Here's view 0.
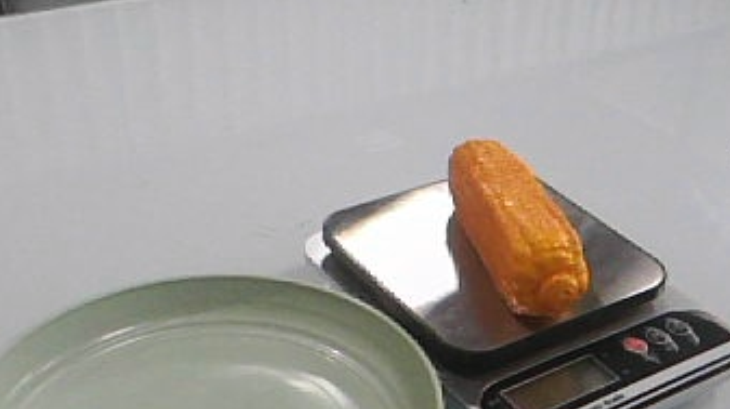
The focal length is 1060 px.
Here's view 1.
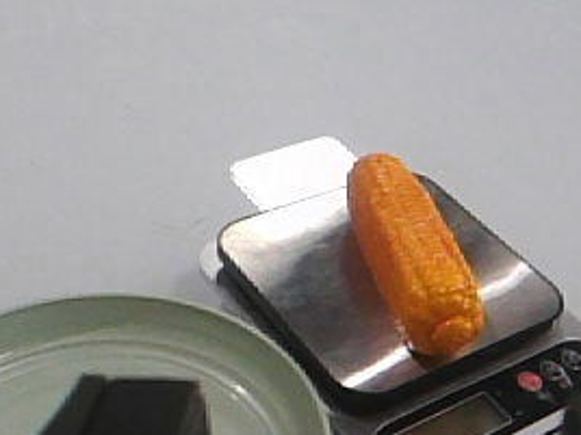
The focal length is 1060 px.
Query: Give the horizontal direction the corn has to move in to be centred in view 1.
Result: left
